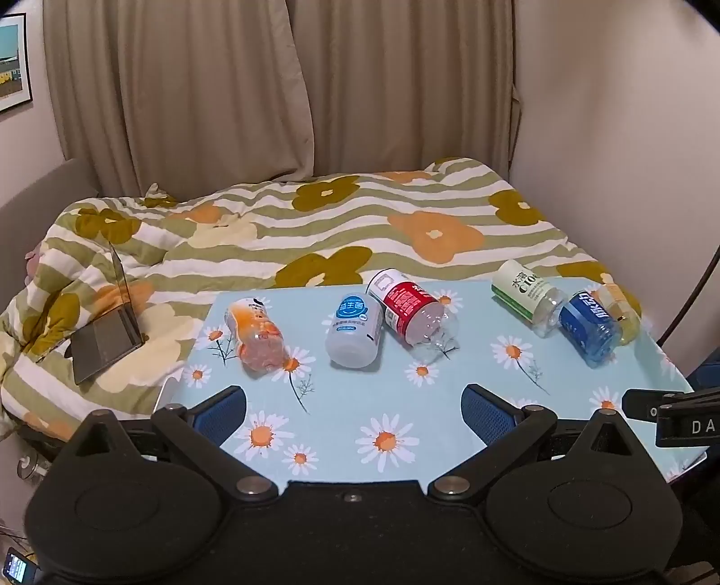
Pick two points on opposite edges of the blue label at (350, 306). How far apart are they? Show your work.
Actual span ~ 3.3 cm
Edges: (337, 308), (365, 305)
Apparent span = sqrt((365 - 337)**2 + (308 - 305)**2) = 28 px
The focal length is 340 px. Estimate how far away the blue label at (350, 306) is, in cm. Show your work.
Depth = focal length * actual span / apparent span = 340 * 3.3 / 28 = 40.1 cm
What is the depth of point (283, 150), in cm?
130.9
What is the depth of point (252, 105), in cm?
115.8
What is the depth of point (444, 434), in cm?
32.2
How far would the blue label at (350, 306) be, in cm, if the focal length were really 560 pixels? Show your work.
Depth = focal length * actual span / apparent span = 560 * 3.3 / 28 = 66.0 cm
